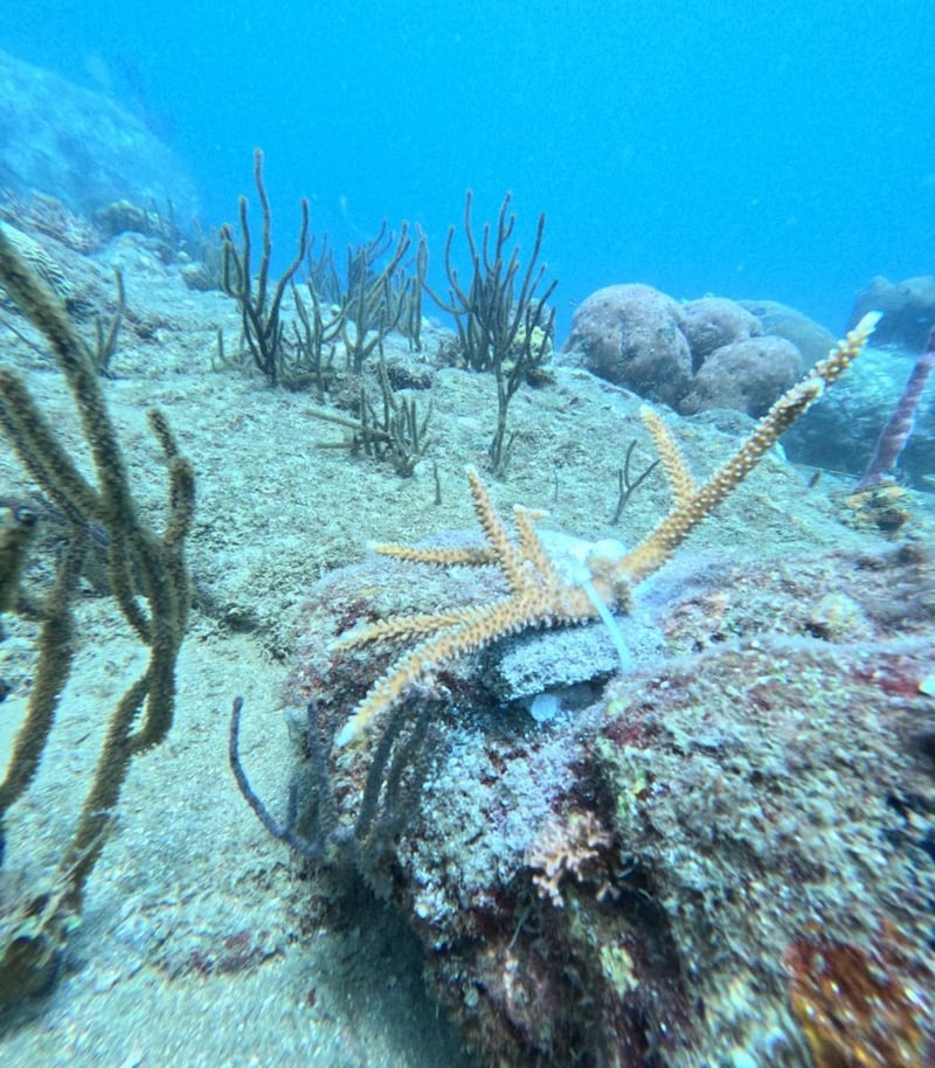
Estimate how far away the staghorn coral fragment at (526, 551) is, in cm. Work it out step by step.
Edges: (339, 745), (876, 314)
Physical size ≈ 28.4 cm
Apparent size = √((876 - 339)² + (745 - 314)²) = 689 px
Focal length ≈ 730 px
Depth = focal length × physical size / apparent size = 730 × 28.4 / 689 = 30.1 cm
